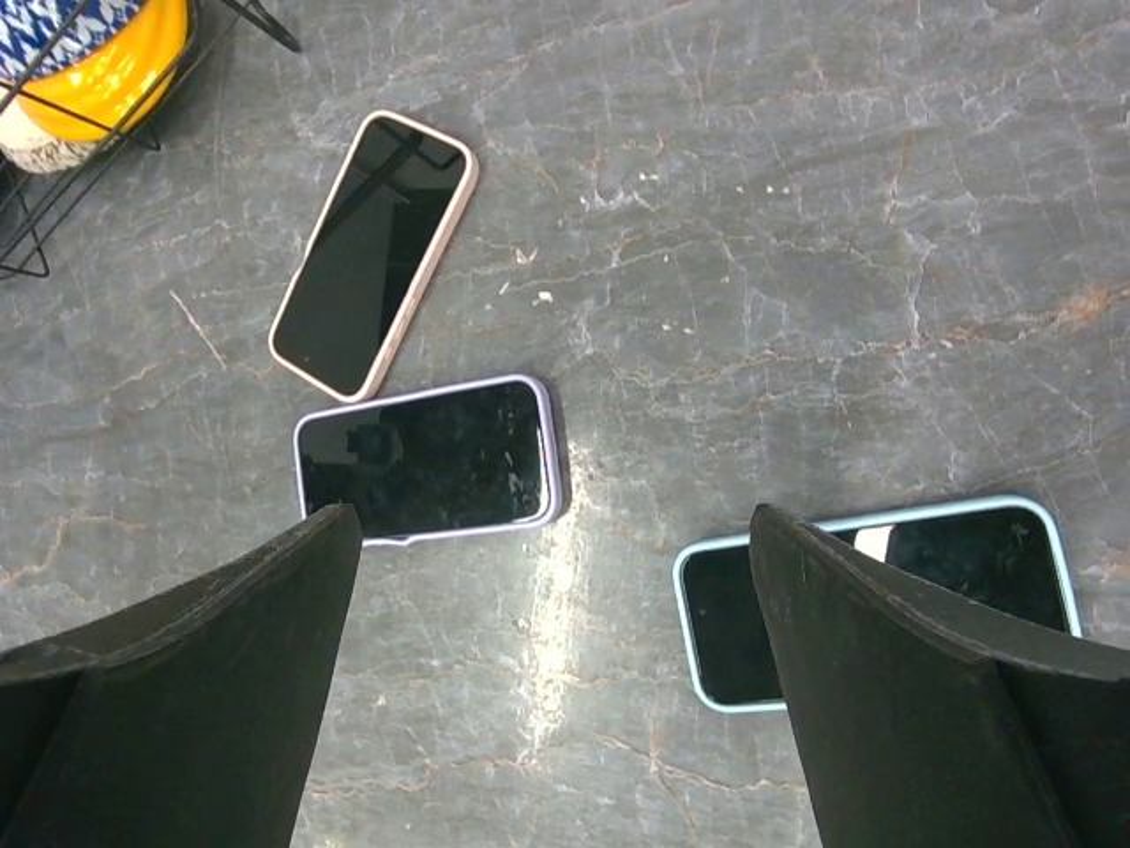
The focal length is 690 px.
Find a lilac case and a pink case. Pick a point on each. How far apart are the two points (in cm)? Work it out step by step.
Lilac case: at (426, 456), depth ≈ 35.7 cm
Pink case: at (375, 253), depth ≈ 37.2 cm
Offset across the image ≈ 11.3 cm
Depth offset = 37.2 - 35.7 = 1.5 cm
Total distance = √(offset across the image² + depth offset²) = √(11.3² + 1.5²) = 11.4 cm
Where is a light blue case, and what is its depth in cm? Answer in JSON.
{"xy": [979, 562], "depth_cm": 27.1}
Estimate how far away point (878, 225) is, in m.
0.30
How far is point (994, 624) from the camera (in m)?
0.08
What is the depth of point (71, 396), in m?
0.47
